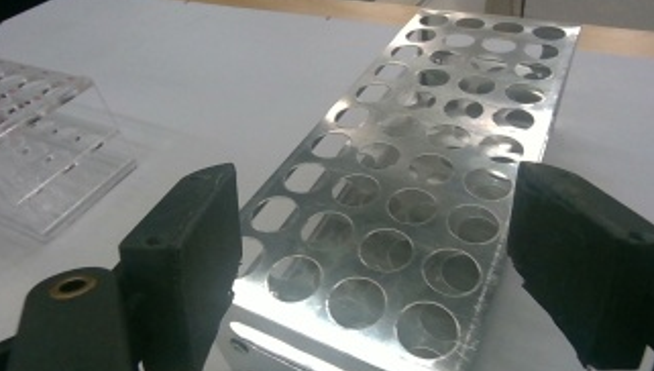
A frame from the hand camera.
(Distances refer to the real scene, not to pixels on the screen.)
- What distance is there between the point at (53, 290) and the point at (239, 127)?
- It's about 0.291 m.
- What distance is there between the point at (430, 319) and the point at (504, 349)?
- It's about 0.087 m.
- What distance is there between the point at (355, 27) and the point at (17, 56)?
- It's about 0.366 m.
